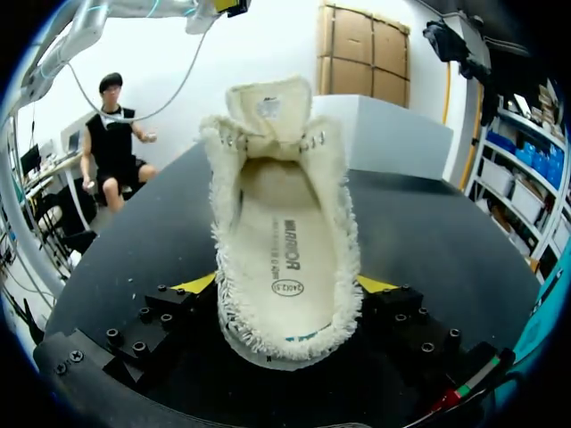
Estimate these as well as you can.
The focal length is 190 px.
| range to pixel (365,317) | 7.9 centimeters |
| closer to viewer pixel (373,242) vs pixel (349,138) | pixel (373,242) |
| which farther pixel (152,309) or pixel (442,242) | pixel (442,242) |
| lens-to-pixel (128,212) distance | 18.1 centimeters |
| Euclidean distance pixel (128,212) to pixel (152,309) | 19.1 centimeters |
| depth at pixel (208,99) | 122.6 centimeters |
